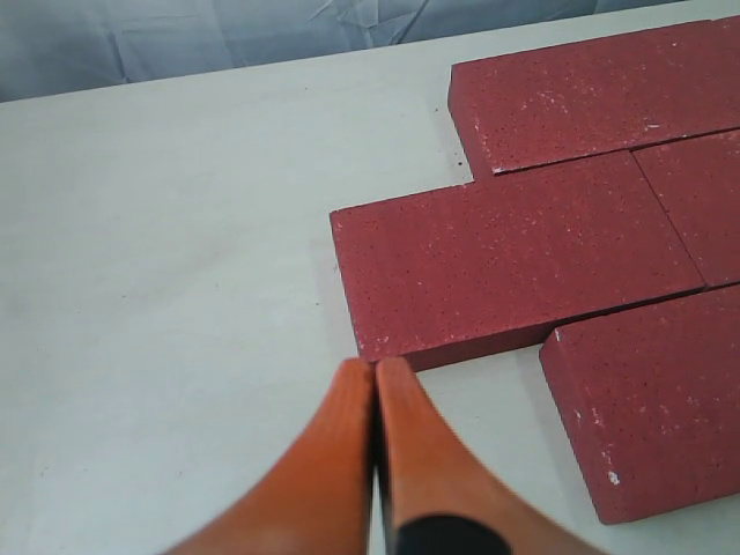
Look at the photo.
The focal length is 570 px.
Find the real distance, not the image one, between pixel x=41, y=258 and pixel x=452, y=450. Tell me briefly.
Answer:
Estimated: 474 mm.
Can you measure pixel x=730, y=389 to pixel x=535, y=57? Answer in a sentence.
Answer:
It's about 296 mm.
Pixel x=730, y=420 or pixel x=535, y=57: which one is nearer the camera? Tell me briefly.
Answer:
pixel x=730, y=420
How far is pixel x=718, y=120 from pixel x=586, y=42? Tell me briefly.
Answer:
125 mm
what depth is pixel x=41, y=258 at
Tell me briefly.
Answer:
About 465 mm from the camera.
